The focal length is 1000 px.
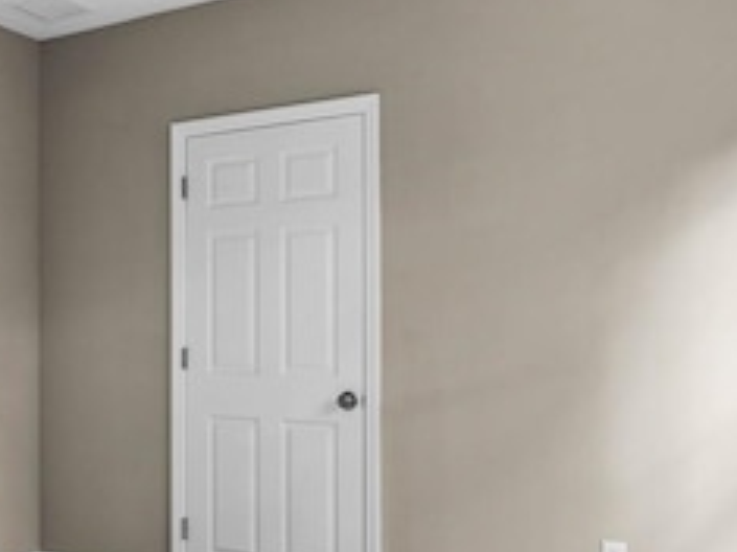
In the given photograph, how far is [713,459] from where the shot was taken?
11.2 feet

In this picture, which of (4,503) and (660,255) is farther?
(4,503)

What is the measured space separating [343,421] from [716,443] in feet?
4.20

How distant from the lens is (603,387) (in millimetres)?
3559

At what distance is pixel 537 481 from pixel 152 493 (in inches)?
66.0

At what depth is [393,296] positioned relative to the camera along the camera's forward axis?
388cm

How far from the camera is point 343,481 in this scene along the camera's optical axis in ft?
12.9

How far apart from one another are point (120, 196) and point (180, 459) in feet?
3.97

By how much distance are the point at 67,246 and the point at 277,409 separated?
1.32 m

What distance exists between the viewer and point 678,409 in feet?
11.3

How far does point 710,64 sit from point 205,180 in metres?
1.90

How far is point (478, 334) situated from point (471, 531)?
0.71m

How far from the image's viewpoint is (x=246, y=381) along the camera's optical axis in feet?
13.5

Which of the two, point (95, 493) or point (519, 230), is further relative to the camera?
point (95, 493)

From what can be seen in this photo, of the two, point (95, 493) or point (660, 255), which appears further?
point (95, 493)

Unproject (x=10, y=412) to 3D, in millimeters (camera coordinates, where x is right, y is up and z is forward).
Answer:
(-1633, -625, 4374)

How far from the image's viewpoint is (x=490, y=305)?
3735 mm

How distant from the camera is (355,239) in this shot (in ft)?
13.0

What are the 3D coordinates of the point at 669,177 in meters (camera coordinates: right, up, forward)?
(0.93, 0.31, 3.52)

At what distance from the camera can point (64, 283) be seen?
454 centimetres

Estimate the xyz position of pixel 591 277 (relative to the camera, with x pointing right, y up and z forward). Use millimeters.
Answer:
(713, -13, 3598)
